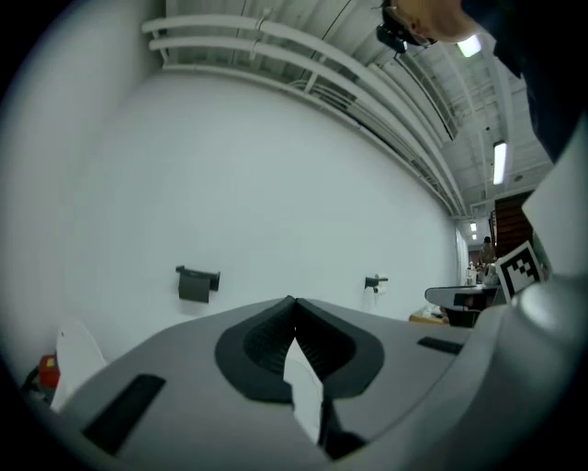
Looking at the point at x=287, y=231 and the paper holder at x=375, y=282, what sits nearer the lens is the point at x=287, y=231.
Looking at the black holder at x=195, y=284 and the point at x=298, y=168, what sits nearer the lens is the black holder at x=195, y=284.
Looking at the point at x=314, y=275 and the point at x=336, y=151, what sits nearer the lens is the point at x=314, y=275.
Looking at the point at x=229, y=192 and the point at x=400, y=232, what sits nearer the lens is the point at x=229, y=192.
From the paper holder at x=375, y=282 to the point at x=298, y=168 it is 96.6 cm.
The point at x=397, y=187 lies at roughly 134.8 cm from the camera.
